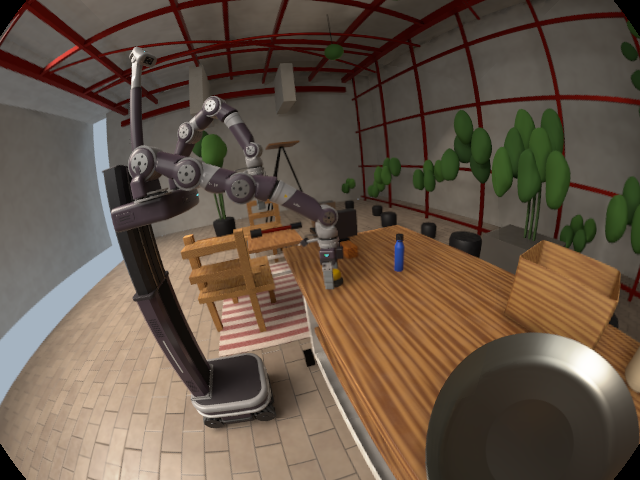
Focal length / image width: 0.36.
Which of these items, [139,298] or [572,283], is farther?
[139,298]

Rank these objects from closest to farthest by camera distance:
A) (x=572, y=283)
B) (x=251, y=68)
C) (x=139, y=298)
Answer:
1. (x=572, y=283)
2. (x=139, y=298)
3. (x=251, y=68)

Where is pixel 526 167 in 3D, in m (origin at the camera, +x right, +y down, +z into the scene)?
(1.577, -0.554, 1.176)

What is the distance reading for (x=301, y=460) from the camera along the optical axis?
75.5 cm

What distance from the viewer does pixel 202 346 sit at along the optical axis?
160.9cm

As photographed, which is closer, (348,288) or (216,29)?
(348,288)

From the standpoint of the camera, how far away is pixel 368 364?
43.4cm

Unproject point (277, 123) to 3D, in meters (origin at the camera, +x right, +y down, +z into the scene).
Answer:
(-1.251, -3.429, 6.052)

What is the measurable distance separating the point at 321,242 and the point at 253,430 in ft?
3.744

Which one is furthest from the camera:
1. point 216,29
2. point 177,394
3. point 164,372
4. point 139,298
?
point 216,29

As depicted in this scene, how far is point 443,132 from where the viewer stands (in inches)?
171.49

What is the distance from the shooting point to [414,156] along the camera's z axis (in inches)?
219.34

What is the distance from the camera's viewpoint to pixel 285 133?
20.389 ft

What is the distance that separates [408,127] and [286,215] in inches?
165.14

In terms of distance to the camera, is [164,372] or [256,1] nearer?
[164,372]

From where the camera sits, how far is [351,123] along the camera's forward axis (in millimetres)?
6715

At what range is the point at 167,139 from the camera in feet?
16.866

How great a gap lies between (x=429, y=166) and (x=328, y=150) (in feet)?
13.926

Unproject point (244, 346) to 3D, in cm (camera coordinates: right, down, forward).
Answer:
(-59.6, 84.1, 160.4)

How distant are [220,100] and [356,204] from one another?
6075 millimetres

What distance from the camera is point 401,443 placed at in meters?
0.248

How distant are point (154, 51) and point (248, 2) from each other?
7.278ft

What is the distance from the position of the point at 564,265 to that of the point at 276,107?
22.046 feet
